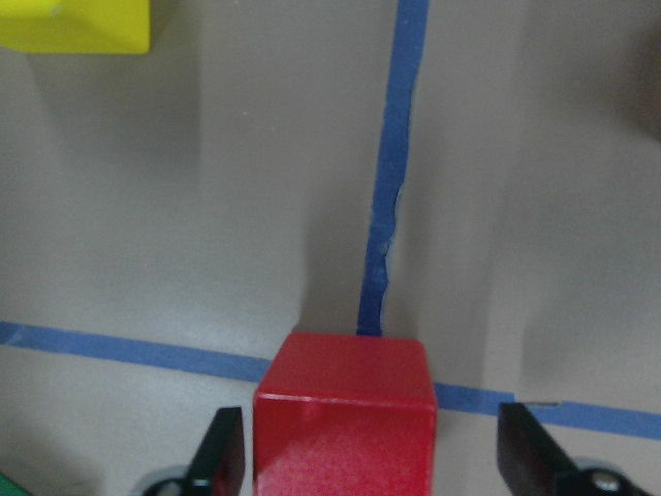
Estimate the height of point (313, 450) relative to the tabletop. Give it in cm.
5.1 centimeters

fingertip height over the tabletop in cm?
2.0 centimeters

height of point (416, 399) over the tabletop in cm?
4.5 centimeters

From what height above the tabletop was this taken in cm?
16.7 centimeters

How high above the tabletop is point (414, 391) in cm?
4.1 centimeters

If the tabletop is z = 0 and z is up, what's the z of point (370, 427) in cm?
5.0 centimeters

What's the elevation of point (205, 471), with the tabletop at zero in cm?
7.0 centimeters

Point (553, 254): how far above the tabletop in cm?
0.0 centimeters

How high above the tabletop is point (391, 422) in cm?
5.0 centimeters

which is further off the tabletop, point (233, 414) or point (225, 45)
point (233, 414)

